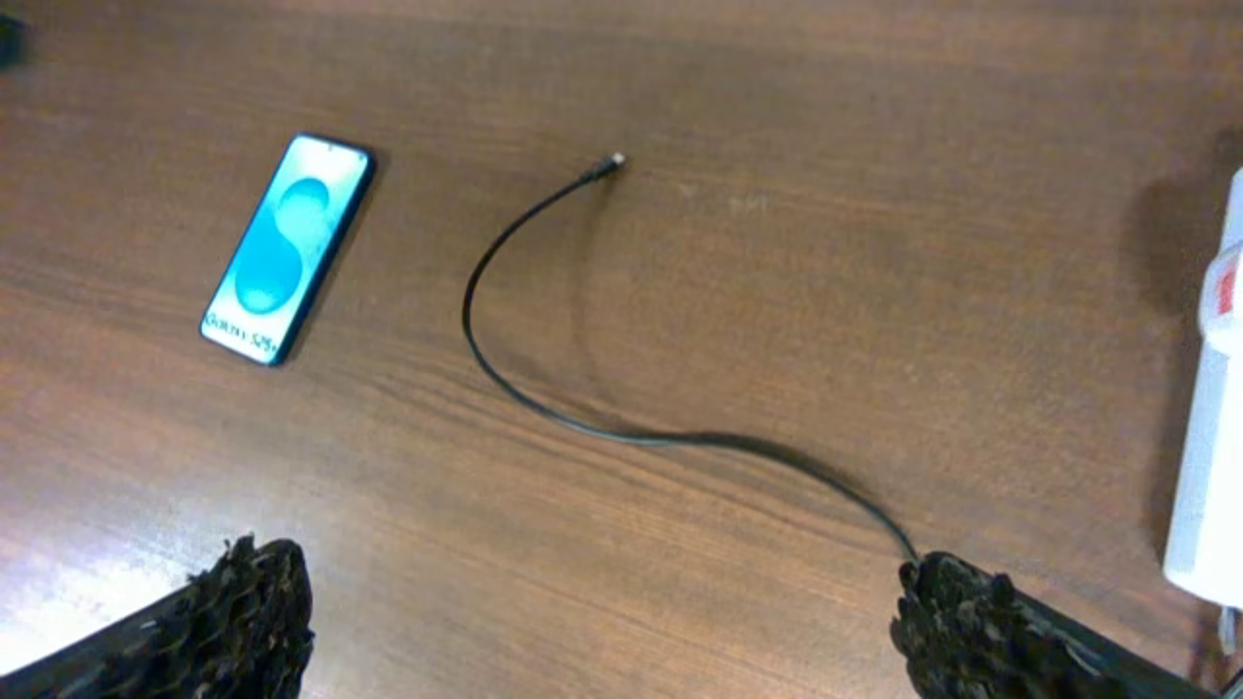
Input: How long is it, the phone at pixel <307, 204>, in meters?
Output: around 0.158 m
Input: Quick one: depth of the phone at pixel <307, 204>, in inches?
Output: around 17.1 in
